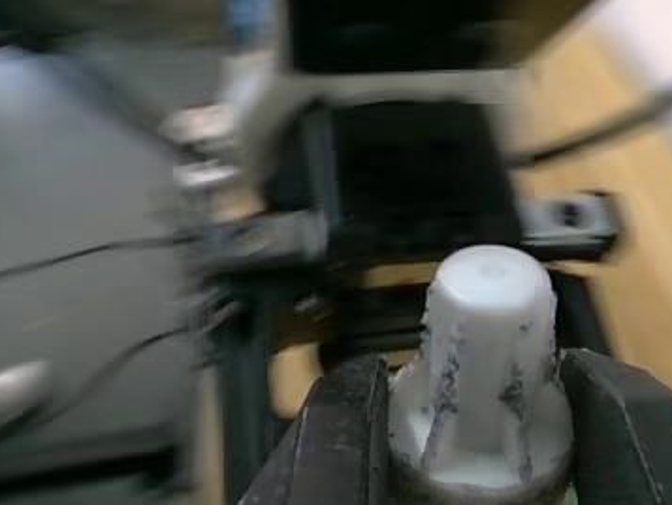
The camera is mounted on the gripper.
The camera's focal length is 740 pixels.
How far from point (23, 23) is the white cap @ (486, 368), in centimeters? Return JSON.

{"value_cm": 20.6}

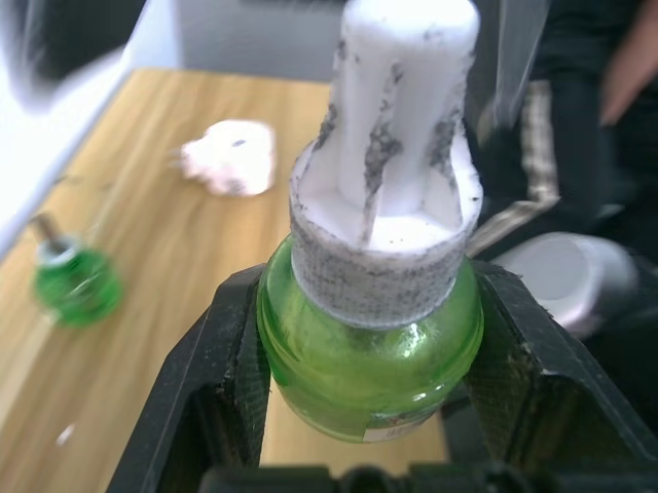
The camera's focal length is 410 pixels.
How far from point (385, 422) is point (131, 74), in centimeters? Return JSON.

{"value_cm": 52.4}

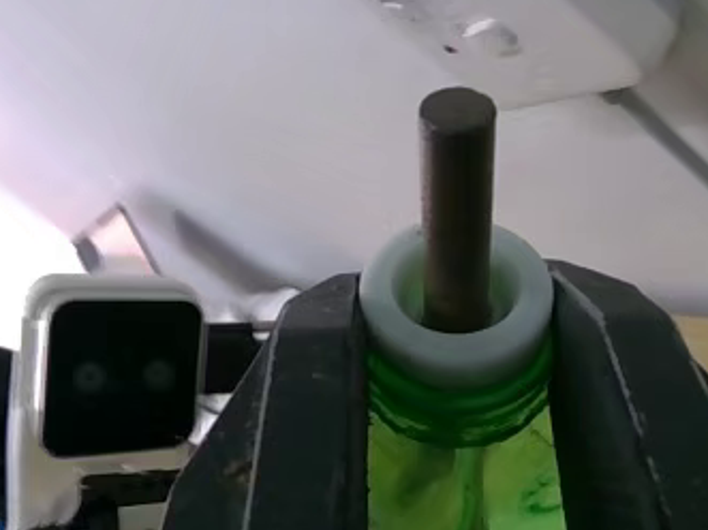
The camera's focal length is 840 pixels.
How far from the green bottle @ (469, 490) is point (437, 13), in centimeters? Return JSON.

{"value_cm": 21.1}

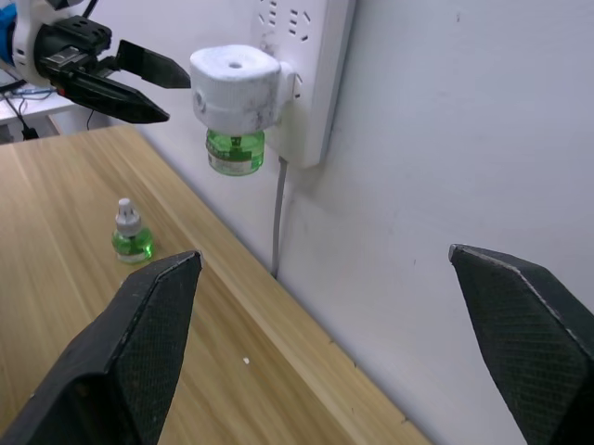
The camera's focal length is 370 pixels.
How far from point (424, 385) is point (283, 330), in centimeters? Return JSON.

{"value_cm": 14.4}

